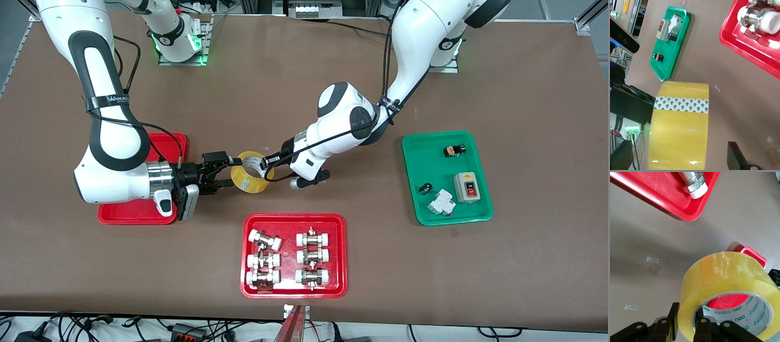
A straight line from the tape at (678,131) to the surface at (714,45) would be 424 mm long.
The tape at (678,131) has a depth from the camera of 141 mm.
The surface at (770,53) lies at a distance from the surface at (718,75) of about 165 mm.
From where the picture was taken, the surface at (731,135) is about 407 mm away.
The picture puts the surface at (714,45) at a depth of 522 mm.
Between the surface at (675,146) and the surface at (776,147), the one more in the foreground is the surface at (675,146).
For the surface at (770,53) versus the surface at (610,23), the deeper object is the surface at (770,53).
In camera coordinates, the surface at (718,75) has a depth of 483 mm.
